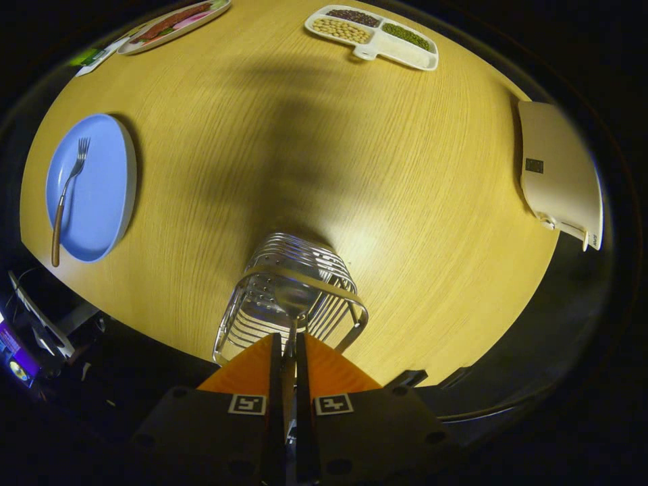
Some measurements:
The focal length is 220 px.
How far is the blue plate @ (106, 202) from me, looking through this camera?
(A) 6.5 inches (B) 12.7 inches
A

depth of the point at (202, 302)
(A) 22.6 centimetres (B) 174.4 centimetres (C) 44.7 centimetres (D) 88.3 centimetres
A

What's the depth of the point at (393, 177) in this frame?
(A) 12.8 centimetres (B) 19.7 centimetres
B

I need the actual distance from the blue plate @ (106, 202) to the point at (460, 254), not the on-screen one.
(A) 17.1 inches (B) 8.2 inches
A

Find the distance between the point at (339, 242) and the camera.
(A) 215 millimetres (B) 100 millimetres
A

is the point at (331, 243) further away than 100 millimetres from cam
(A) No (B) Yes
B

